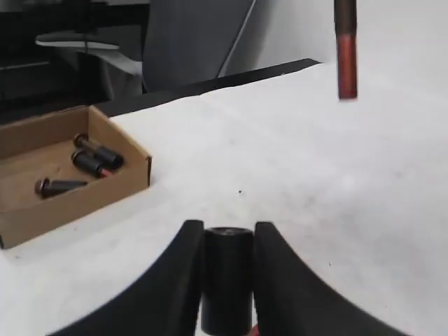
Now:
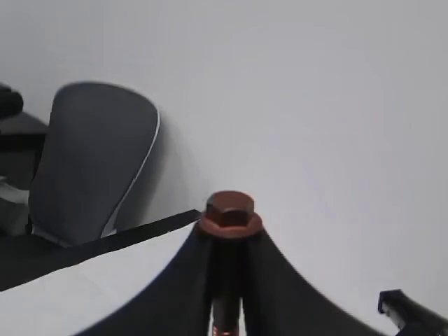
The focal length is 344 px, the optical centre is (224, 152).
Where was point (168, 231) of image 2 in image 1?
[282, 73]
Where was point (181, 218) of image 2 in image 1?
[294, 64]
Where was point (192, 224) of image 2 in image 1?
[309, 68]
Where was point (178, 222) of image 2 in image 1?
[291, 67]
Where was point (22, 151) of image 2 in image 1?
[129, 22]
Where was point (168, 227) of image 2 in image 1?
[282, 71]
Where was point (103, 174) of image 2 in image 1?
[209, 29]
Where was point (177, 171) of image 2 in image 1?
[287, 17]
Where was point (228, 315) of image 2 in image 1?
moved
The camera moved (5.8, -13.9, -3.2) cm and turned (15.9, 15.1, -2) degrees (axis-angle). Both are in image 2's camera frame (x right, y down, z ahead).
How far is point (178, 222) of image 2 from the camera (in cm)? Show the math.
Same point in image 1: (291, 67)
Lens distortion: small
Corrected for the turn = (291, 67) rotated by (-15.9, -15.1, 2) degrees = (199, 166)
Parallax in y = 166 - 222 = -56 px
Pixels from centre = 166 - 152 = 14 px
Depth = (focal length * move down - pixels from centre * move ahead) / parallax = (344 * (-13.9) - 14 * (-3.2)) / (-56) = (-4781.6 - (-44.8)) / (-56) = -4736.8 / (-56) = 84.6 cm
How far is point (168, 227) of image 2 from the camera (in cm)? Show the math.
Same point in image 1: (282, 71)
Lens distortion: small
Corrected for the turn = (282, 71) rotated by (-15.9, -15.1, 2) degrees = (191, 169)
Parallax in y = 169 - 227 = -58 px
Pixels from centre = 169 - 152 = 17 px
Depth = (focal length * move down - pixels from centre * move ahead) / parallax = (344 * (-13.9) - 17 * (-3.2)) / (-58) = (-4781.6 - (-54.4)) / (-58) = -4727.2 / (-58) = 81.5 cm
